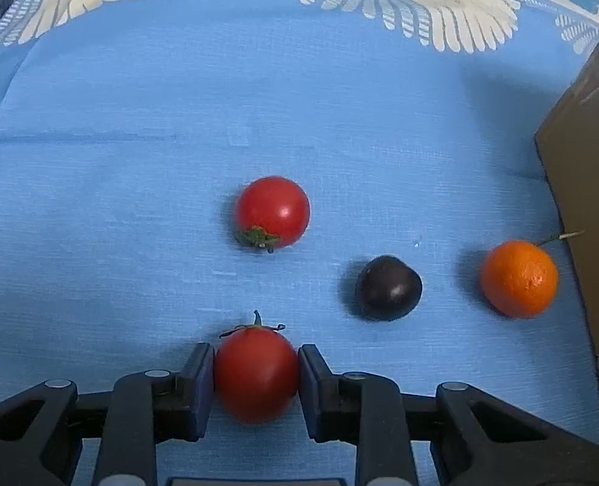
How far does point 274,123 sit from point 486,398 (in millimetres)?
187

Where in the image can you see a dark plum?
(389,287)

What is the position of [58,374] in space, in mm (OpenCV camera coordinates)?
(-95, 53, 158)

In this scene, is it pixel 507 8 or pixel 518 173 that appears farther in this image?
pixel 507 8

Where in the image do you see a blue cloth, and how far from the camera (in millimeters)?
[125, 94], 230 millimeters

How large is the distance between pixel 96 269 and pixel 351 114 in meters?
0.161

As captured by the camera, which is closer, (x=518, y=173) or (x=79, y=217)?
(x=79, y=217)

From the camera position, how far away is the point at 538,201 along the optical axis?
0.825 feet

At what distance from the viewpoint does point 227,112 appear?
0.237 m

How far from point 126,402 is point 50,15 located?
0.321m

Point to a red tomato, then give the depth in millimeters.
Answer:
(272, 213), 187 millimeters

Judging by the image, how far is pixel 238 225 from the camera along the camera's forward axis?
7.68 inches

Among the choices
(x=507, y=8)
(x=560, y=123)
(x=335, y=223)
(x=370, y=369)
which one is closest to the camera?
(x=370, y=369)

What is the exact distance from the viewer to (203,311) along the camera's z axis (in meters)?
0.183

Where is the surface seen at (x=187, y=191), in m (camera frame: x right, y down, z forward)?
(-0.053, -0.025, 0.210)

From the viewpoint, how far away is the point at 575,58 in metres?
0.350

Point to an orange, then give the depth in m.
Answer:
(519, 277), 0.192 m

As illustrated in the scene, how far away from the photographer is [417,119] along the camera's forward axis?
0.262 metres

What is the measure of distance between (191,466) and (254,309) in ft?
0.229

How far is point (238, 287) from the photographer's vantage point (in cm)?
19.2

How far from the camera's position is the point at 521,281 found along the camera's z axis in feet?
0.630
